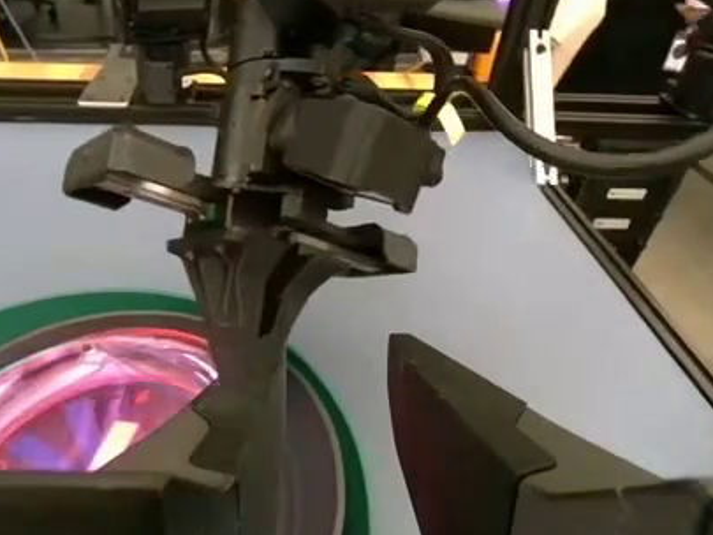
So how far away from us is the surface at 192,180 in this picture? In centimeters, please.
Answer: Looks like 22.1 centimeters.
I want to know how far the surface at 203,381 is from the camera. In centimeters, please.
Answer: It's about 29.1 centimeters away.
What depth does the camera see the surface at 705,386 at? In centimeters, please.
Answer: 38.3 centimeters or so.
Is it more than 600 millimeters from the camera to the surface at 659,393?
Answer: no
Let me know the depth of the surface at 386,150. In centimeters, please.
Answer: Approximately 22.2 centimeters.
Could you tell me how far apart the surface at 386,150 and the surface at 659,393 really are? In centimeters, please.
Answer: It comes to 26.1 centimeters.
